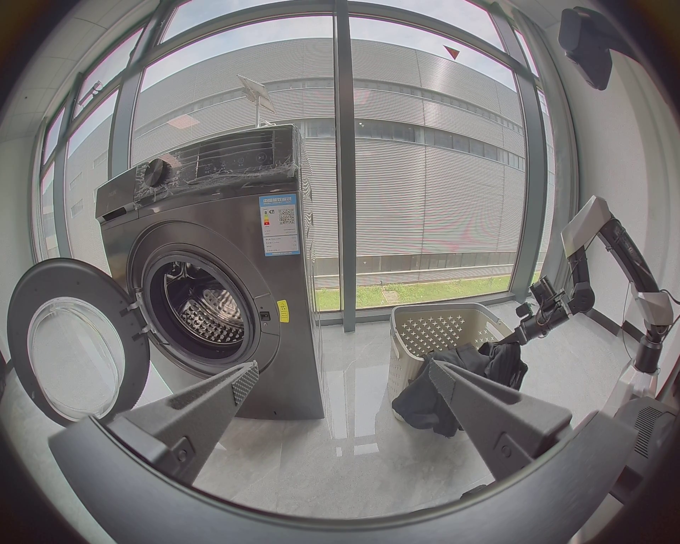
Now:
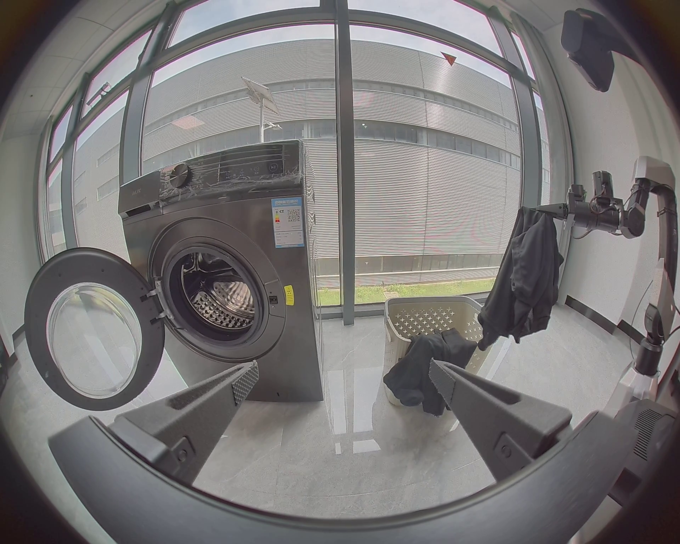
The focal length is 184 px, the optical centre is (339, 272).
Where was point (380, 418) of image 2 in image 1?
[385, 436]
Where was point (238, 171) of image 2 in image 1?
[220, 164]
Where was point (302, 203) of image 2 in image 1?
[297, 201]
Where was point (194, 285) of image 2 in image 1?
[182, 293]
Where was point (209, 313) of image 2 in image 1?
[199, 324]
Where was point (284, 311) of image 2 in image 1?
[277, 329]
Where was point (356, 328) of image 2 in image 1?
[357, 335]
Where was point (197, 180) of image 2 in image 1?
[174, 176]
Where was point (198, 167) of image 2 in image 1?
[175, 161]
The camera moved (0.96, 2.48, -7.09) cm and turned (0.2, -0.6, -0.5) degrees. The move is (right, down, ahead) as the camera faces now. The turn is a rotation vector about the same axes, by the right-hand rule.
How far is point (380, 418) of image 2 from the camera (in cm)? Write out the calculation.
In image 1: (385, 436)
Lens distortion: too large to triangulate
Depth by eye ≈ 54.9 cm
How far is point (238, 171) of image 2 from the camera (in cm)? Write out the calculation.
In image 1: (220, 164)
Lens distortion: too large to triangulate
Depth by eye ≈ 33.7 cm
